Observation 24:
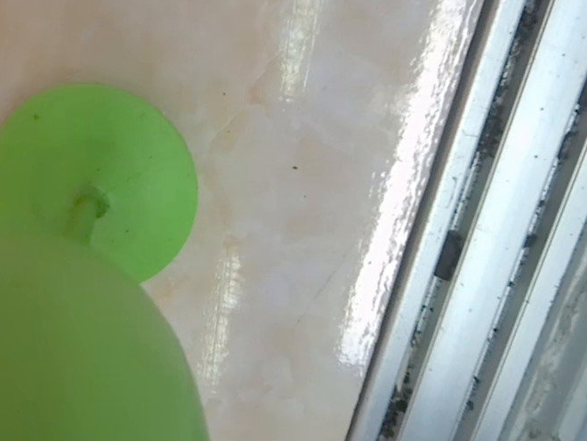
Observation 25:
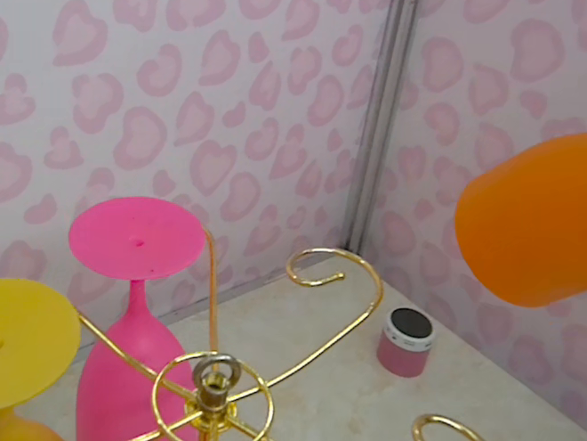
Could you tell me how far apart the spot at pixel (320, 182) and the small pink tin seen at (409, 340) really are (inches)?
10.9 inches.
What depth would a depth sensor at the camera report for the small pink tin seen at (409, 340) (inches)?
30.0 inches.
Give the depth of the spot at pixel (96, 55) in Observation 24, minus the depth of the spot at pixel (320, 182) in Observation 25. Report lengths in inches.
-28.4 inches.
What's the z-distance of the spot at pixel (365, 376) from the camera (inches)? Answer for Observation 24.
10.3 inches.
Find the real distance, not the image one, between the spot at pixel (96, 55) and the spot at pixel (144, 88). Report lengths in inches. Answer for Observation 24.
0.8 inches.
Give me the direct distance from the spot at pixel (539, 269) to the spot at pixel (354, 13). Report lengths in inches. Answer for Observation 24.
4.7 inches.
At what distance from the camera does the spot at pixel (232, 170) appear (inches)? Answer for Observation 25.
31.4 inches.
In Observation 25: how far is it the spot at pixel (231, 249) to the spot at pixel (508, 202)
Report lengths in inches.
22.1 inches.
